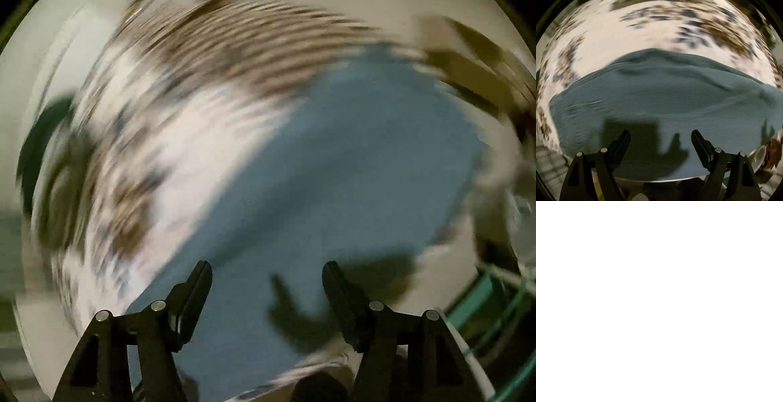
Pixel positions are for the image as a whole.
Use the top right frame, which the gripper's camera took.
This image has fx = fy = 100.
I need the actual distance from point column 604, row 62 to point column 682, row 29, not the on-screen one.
26.8 centimetres

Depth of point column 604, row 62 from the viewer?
20.7 centimetres

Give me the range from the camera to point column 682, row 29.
23.5 centimetres

